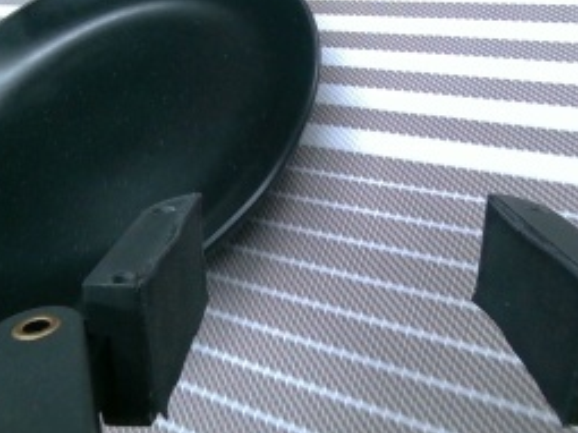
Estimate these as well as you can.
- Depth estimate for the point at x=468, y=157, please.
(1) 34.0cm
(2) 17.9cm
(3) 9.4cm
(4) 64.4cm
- (2)
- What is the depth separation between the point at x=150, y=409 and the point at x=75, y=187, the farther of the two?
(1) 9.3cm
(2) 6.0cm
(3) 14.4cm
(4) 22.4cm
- (3)
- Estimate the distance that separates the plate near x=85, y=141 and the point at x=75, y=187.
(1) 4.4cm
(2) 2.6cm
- (2)
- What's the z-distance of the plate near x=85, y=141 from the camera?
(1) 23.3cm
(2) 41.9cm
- (1)
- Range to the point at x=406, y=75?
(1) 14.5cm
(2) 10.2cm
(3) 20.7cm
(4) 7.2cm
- (3)
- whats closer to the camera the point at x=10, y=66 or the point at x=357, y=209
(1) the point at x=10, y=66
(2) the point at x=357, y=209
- (2)
